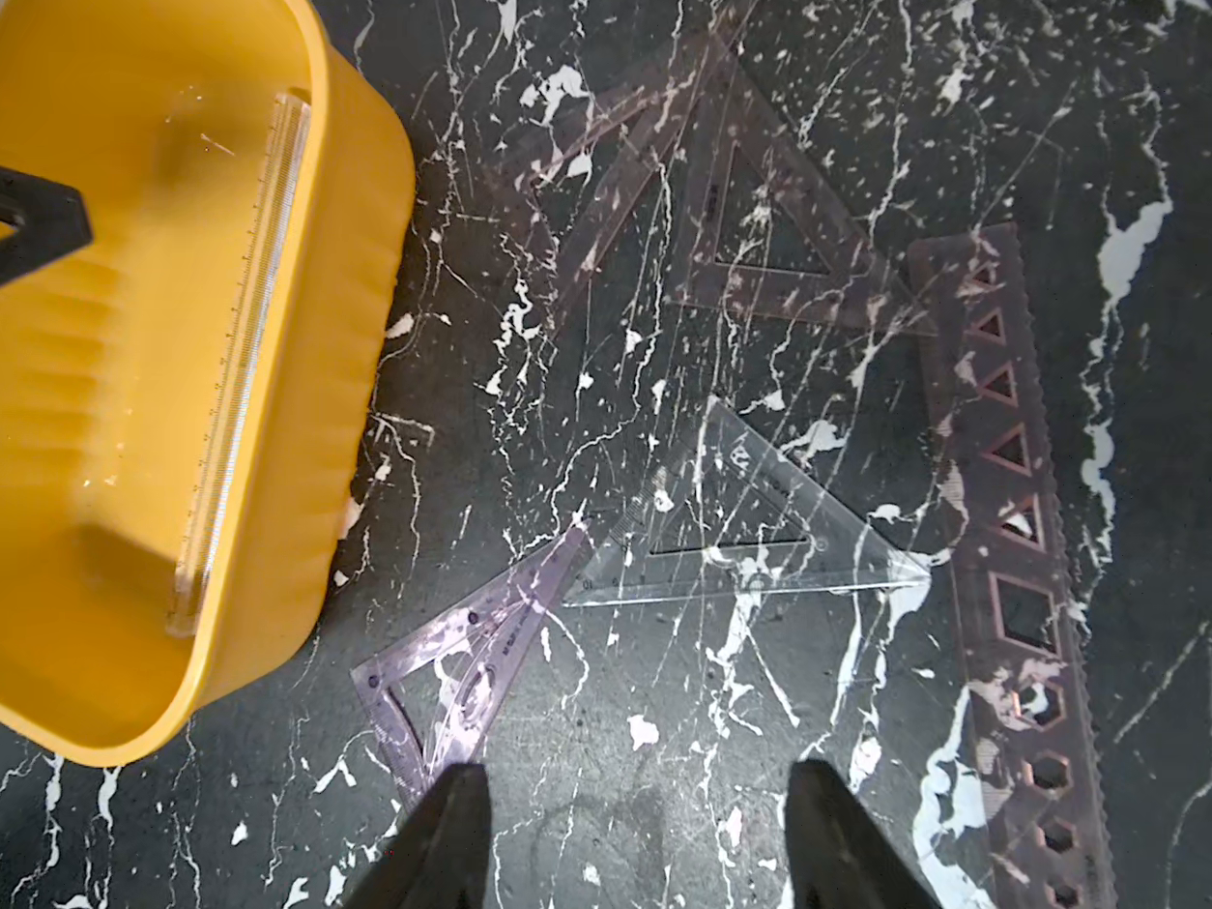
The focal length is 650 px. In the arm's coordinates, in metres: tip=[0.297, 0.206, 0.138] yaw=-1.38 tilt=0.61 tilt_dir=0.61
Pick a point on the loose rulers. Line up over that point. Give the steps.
Loose rulers: at (756, 490)
Going straight down, the gripper lands at: (750, 621)
Offset right in the picture ≈ 0.003 m
Offset up in the picture ≈ 0.041 m
Picture right, in the arm's axes = (cos(yaw), sin(yaw)) = (cos(-1.38), sin(-1.38)) = (0.190, -0.982)
Picture up, in the arm's axes = (-sin(yaw), cos(yaw)) = (0.982, 0.190)
Move = offset right * picture right + offset up * picture up = 0.003 * (0.190, -0.982) + 0.041 * (0.982, 0.190) = (0.041, 0.005) m
Goal = tip + move = (0.297, 0.206) + (0.041, 0.005) = (0.338, 0.211) m
Distance to move = sqrt(0.041^2 + 0.005^2) = 0.041 m
Lined up already (within 0.02 m)? 0.041 >= 0.02, so no
